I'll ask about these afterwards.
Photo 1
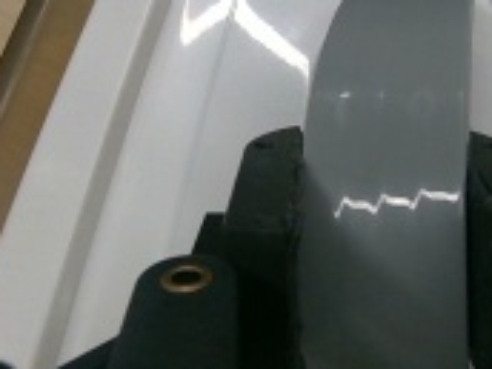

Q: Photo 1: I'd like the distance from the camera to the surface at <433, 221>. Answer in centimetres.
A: I'd estimate 8.5cm.
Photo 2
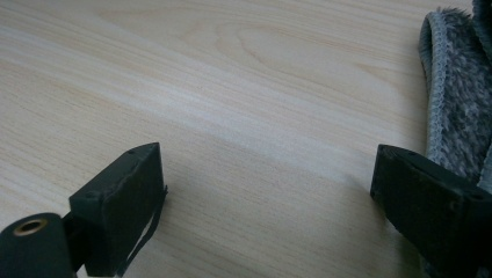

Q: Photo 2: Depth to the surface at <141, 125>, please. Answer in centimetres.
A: Its depth is about 11.8cm.
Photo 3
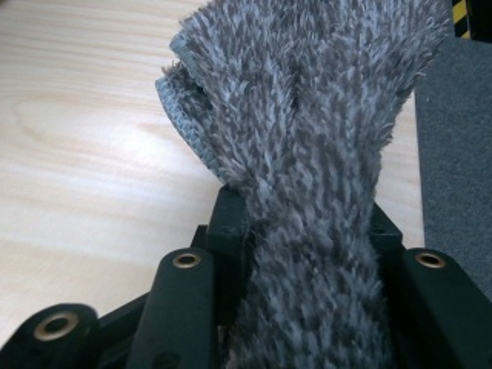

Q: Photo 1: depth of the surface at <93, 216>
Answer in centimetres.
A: Estimated at 15.2cm.
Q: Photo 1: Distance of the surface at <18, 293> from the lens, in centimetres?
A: The camera is 14.6cm from the surface at <18, 293>.
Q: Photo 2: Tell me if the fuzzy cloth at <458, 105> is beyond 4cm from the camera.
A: Yes
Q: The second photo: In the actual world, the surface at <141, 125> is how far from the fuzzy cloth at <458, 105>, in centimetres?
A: They're about 13.2cm apart.
